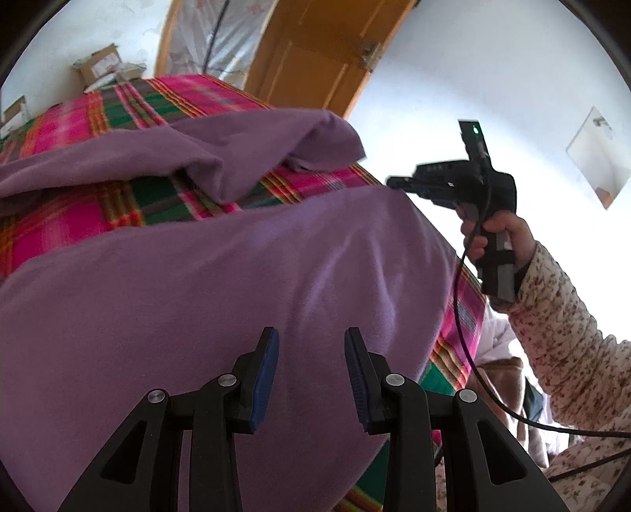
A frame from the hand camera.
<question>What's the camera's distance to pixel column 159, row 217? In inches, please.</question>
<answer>6.1</answer>
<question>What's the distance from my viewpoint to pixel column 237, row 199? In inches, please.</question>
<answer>7.5</answer>
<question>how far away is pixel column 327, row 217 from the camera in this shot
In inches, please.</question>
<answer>8.1</answer>
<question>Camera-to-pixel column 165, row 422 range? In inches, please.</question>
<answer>2.1</answer>
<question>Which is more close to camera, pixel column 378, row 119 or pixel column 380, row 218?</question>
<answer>pixel column 380, row 218</answer>
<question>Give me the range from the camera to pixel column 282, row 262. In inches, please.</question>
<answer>6.3</answer>
